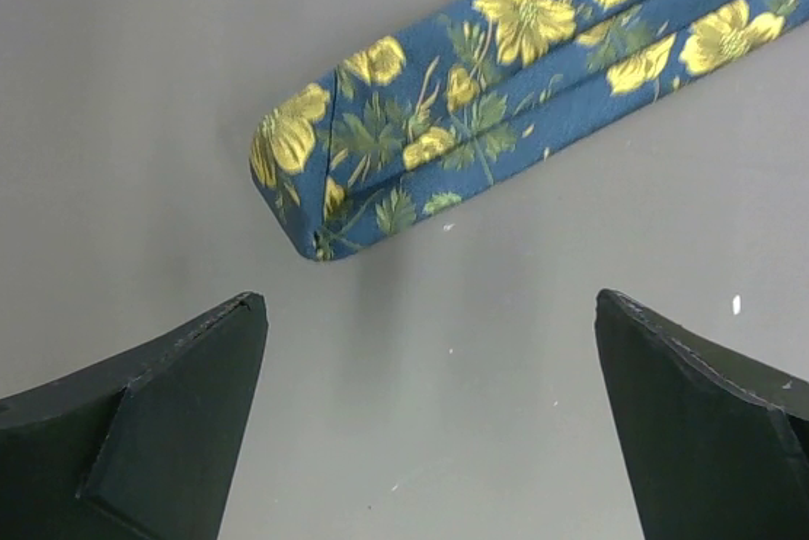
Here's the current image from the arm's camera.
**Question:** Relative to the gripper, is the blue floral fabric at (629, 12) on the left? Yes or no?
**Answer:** no

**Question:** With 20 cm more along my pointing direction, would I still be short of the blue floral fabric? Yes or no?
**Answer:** no

